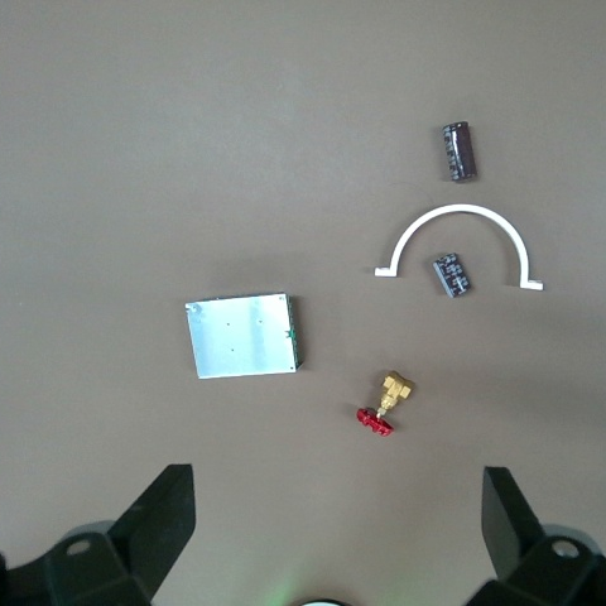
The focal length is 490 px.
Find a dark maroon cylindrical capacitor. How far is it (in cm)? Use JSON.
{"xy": [456, 133], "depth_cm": 54.8}
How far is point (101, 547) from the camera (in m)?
0.11
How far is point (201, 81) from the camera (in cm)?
59.1
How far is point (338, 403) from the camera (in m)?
0.65
